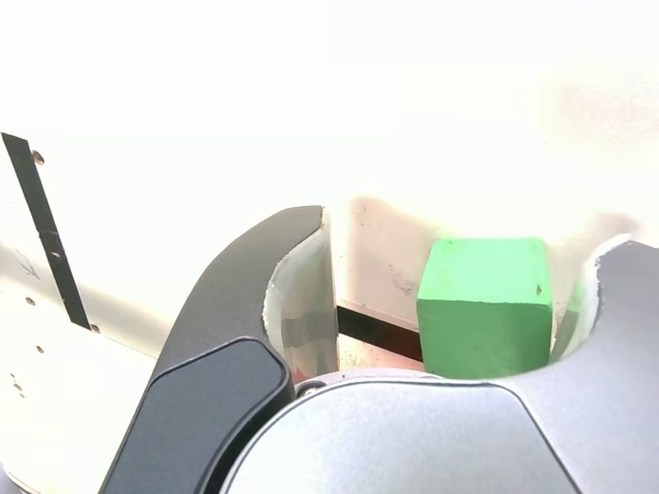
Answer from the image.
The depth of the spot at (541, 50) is 119mm.
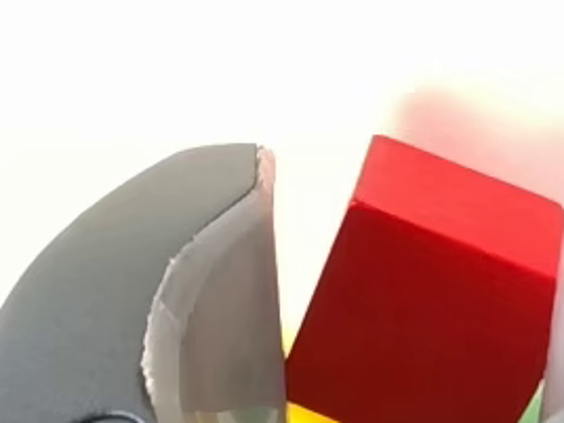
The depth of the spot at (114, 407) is 75mm.
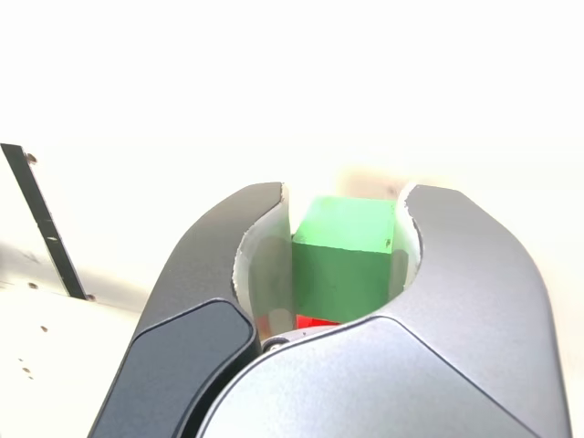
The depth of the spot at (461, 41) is 155mm.
